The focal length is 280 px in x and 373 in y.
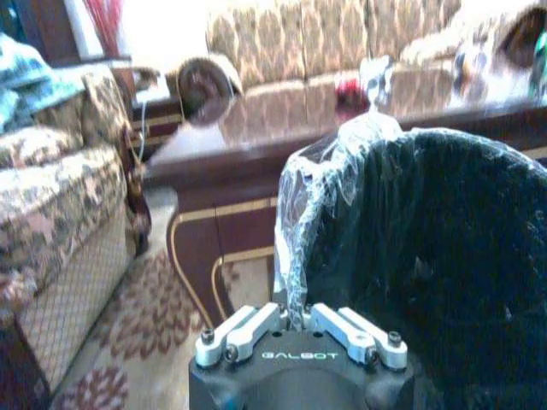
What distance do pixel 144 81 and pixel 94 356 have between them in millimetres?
1596

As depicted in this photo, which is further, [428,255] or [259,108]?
[259,108]

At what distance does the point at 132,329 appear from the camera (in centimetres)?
100.8

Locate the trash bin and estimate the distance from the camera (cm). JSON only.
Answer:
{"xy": [444, 257], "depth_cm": 25.9}

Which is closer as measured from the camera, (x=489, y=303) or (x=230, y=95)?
(x=489, y=303)

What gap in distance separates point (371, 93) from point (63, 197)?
2.917 feet

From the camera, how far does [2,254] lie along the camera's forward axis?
65.1cm

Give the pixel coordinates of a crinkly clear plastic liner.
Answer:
(320,183)

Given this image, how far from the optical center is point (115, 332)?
1.002 m

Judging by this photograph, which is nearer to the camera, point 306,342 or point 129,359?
point 306,342

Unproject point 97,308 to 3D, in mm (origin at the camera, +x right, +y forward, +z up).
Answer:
(-654, 1005, -279)

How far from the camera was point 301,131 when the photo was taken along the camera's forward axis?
0.589 meters

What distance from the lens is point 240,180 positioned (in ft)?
1.964

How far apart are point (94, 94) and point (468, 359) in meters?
1.345

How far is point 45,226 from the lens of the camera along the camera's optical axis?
2.386 ft

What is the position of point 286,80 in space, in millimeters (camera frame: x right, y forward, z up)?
(79, 2194, 746)

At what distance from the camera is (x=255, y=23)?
2.153 metres

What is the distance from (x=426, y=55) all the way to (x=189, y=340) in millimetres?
1919

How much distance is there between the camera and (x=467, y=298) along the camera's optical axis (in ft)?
0.834
